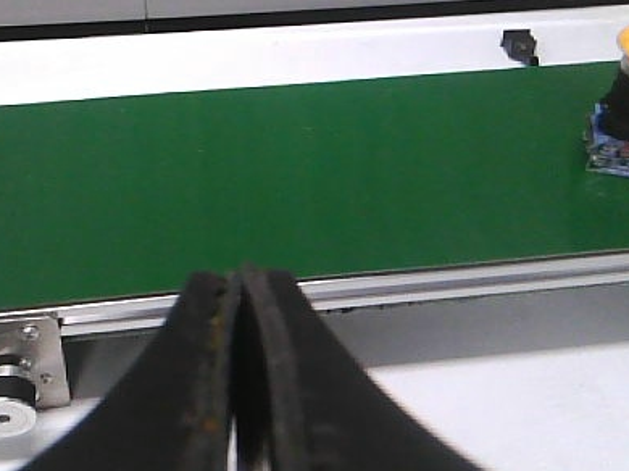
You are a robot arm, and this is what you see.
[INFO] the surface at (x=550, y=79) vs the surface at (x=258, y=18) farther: The surface at (x=258, y=18)
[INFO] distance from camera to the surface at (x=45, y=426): 38 cm
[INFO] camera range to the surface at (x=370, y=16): 65 cm
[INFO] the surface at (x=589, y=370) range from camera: 43 cm
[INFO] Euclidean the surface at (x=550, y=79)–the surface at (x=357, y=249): 19 cm
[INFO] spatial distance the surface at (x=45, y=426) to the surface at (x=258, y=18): 38 cm
